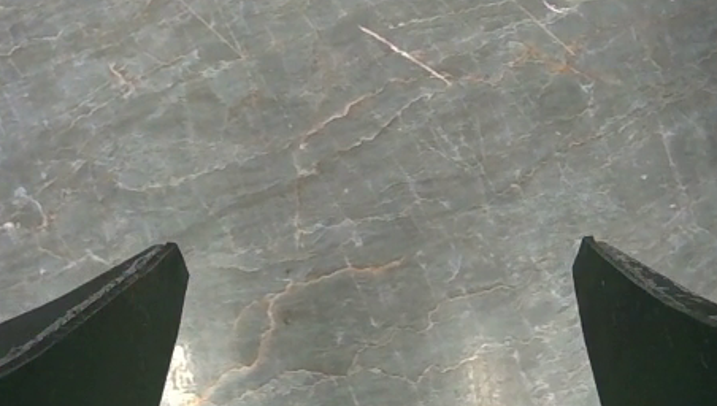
Quick sanity check: point 521,119 more than 11 in out from the camera? Yes or no?
Answer: Yes.
What is the direct line distance between point 521,119 and point 222,365? (Unit: inches) Just the number.
Answer: 9.2
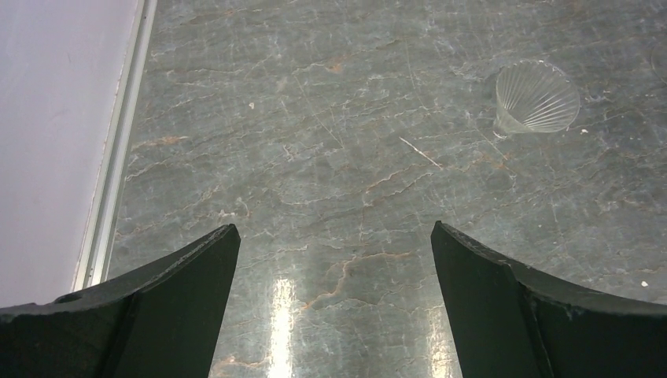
Quick sanity check: point 572,135 more than 8.6 in out from the camera? Yes or no?
Answer: Yes.
What is the direct line distance between point 8,247 and point 272,95? (Unit: inches) Just the number.
Answer: 13.0
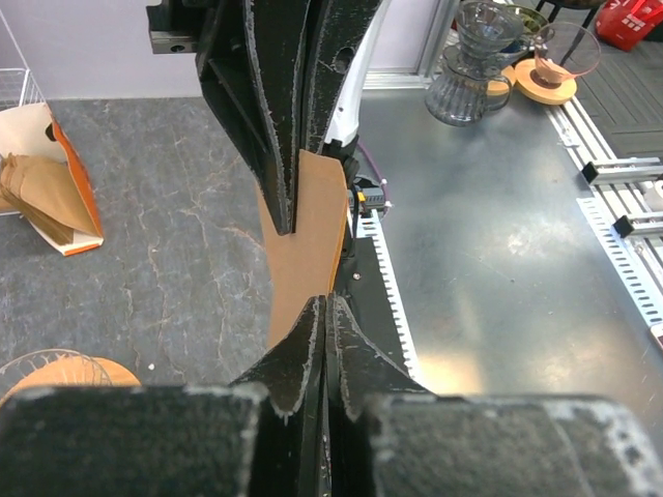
Quick sanity check: point 604,84 more than 200 in out from the camera? Yes or no?
Answer: No.
What is the direct line distance between point 74,357 and point 116,240? (Unit: inches) Just the number.
Answer: 10.4
